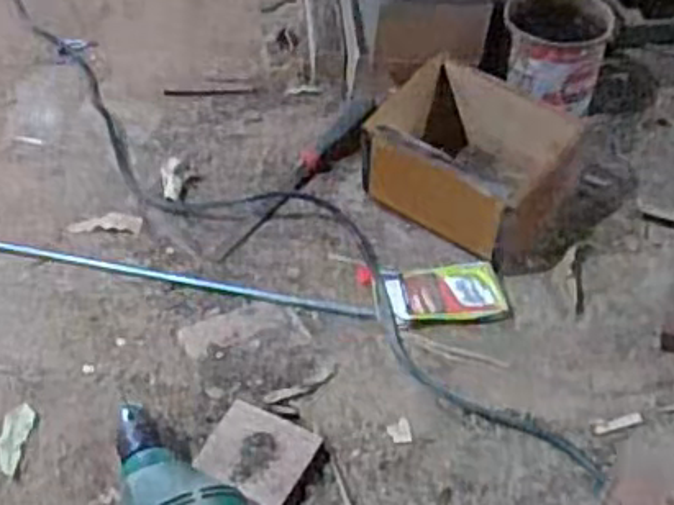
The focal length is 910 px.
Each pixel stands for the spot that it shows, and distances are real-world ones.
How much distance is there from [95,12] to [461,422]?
0.867 meters

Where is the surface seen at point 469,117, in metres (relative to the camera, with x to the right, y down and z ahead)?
(0.142, -0.144, 0.974)

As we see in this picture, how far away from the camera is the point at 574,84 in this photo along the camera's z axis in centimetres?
102.1

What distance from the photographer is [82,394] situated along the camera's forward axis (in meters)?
0.767

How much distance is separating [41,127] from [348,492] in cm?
60.0

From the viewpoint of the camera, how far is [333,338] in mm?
809

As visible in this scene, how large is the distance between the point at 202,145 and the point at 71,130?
163 mm

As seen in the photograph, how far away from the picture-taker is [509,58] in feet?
3.331

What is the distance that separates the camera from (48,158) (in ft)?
3.298

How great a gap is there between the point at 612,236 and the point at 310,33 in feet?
1.568

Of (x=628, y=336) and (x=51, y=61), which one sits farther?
(x=51, y=61)

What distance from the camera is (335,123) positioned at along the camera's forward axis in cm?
98.9

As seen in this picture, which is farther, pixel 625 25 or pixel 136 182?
pixel 625 25

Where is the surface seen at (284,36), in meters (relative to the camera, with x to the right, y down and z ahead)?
(-0.067, -0.277, 1.167)

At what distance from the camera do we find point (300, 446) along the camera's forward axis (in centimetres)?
71.1

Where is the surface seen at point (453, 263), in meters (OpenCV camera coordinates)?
(0.111, 0.010, 0.871)

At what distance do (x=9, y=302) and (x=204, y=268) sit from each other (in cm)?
18.3

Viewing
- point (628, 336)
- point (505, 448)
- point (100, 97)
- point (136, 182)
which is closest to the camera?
point (505, 448)

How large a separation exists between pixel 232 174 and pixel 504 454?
42.1 cm

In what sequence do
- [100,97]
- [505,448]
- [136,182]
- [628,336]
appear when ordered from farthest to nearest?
[100,97] → [136,182] → [628,336] → [505,448]

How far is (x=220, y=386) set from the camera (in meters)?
0.768

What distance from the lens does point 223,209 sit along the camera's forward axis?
36.47 inches

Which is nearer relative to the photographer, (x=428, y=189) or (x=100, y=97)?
(x=428, y=189)
